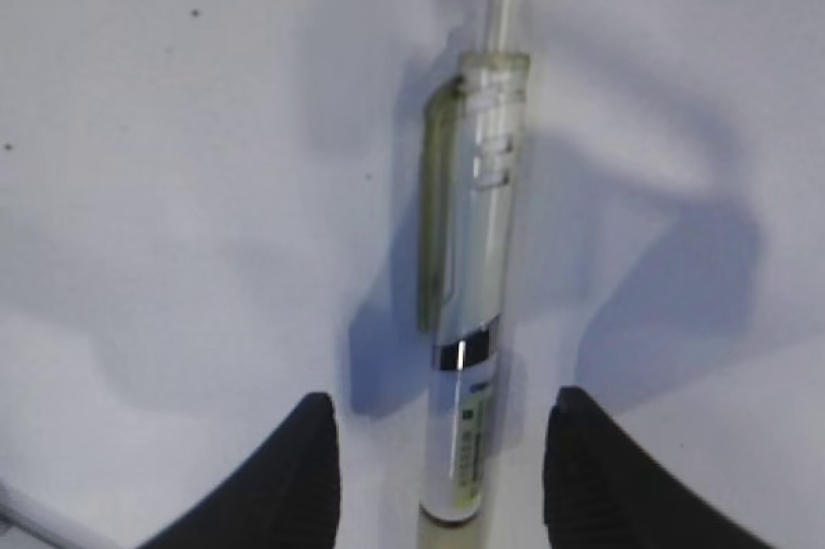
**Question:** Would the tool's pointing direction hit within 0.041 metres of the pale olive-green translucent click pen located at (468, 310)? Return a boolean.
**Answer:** true

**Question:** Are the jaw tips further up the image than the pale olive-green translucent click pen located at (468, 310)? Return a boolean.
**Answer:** false

